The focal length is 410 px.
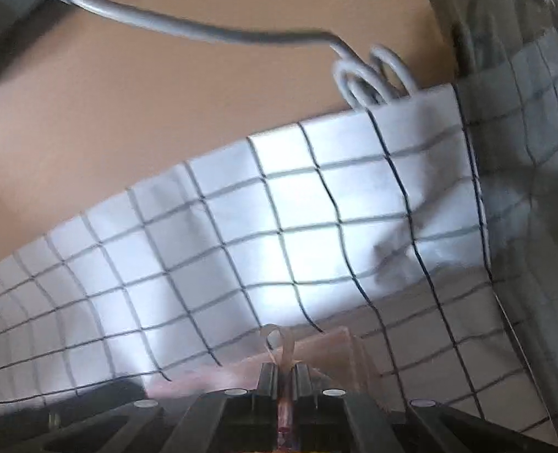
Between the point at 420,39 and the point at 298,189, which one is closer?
the point at 420,39

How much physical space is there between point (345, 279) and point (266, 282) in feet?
0.185

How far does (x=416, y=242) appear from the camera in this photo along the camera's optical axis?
9.95 inches

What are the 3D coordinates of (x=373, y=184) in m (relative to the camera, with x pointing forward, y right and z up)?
(0.236, 0.056, 0.026)

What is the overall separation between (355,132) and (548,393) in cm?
18.5

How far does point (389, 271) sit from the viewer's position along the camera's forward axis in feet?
0.868

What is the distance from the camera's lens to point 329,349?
22.7 centimetres

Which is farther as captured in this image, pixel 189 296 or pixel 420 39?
pixel 189 296

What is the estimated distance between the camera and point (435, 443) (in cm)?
6.3

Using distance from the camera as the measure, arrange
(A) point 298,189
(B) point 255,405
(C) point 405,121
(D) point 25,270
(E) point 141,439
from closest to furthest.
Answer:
1. (E) point 141,439
2. (B) point 255,405
3. (C) point 405,121
4. (A) point 298,189
5. (D) point 25,270

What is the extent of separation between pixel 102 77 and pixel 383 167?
178 millimetres

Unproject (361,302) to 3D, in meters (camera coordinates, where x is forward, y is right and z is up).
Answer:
(0.274, 0.058, -0.052)

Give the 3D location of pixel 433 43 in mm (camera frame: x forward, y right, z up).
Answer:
(213, 91, 112)

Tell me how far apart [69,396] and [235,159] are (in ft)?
0.864

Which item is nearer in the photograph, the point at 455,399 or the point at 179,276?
the point at 455,399

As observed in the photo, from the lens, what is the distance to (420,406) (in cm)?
7.8

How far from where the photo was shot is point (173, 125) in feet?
0.803

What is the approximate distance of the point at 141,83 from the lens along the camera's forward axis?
22.6 cm

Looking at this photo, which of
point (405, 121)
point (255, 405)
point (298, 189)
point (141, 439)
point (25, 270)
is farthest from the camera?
point (25, 270)

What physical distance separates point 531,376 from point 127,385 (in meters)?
0.303

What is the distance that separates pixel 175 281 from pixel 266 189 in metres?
0.098

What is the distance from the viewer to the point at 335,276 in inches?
10.57

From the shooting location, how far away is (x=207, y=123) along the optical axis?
0.245 m
